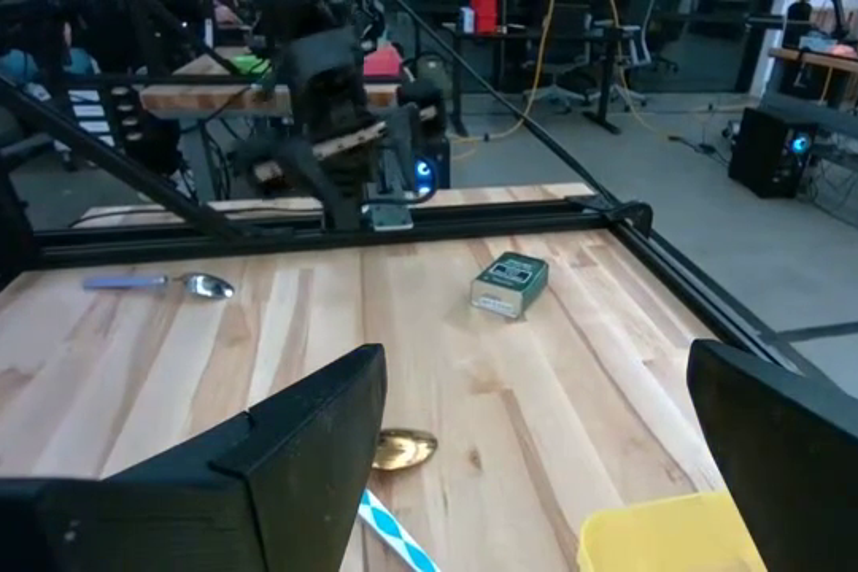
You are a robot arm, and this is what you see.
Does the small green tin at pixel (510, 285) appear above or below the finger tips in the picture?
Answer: Above
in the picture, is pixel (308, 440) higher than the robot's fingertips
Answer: No
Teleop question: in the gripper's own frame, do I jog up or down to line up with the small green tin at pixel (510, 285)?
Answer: Down
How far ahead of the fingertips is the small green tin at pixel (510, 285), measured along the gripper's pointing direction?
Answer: About 41.3 centimeters
